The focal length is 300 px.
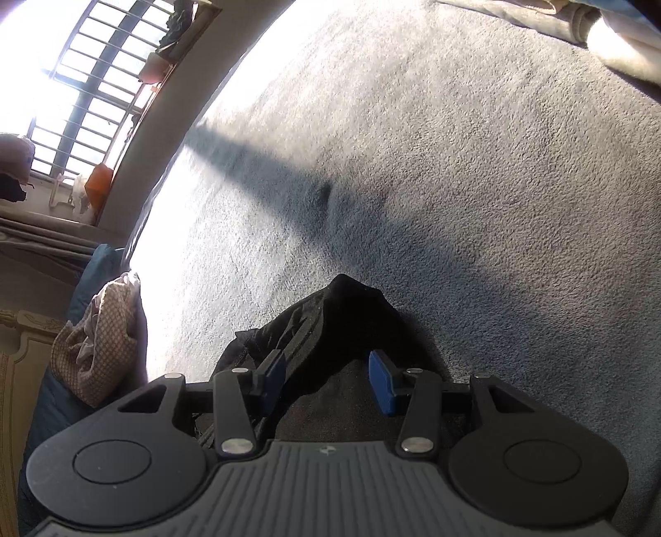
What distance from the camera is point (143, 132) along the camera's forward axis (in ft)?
4.123

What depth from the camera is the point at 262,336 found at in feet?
0.917

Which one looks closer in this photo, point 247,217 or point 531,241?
point 531,241

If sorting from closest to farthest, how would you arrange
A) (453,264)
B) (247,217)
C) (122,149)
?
(453,264)
(247,217)
(122,149)

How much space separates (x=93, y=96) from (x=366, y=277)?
7.907 ft

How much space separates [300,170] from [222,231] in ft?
0.548

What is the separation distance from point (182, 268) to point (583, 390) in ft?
1.836

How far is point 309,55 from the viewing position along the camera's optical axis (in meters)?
0.404

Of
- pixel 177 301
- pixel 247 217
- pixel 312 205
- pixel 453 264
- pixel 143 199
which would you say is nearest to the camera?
pixel 453 264

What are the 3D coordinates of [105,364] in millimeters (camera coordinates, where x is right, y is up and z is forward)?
(-533, -195, 581)

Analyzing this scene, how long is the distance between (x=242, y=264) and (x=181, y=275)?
20.5 centimetres

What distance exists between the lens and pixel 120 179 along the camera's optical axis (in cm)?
136.9

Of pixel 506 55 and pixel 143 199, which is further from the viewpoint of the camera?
pixel 143 199

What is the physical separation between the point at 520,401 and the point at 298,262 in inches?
9.66

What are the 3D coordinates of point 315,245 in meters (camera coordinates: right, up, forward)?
(-0.011, 0.036, 0.285)

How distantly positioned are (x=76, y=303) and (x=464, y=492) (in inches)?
46.59

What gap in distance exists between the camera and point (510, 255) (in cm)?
16.8

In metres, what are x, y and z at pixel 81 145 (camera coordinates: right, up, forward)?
(-1.839, 1.030, 1.573)

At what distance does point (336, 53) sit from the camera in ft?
1.158

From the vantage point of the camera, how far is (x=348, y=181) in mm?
275

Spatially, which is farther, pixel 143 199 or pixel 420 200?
pixel 143 199

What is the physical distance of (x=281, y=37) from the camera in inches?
20.54

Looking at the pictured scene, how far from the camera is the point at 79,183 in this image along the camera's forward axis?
1.514 m
